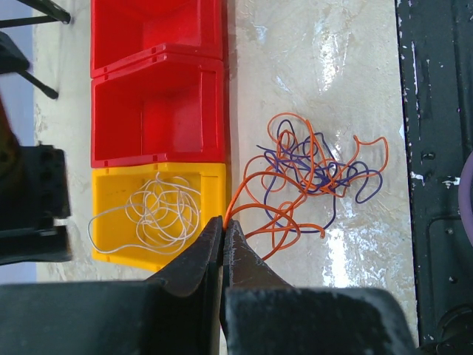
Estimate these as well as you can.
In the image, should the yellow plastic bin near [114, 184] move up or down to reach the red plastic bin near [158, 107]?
up
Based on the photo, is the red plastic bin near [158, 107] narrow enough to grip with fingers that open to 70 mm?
no
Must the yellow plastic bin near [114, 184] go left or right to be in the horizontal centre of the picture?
right
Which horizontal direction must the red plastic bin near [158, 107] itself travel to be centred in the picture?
right
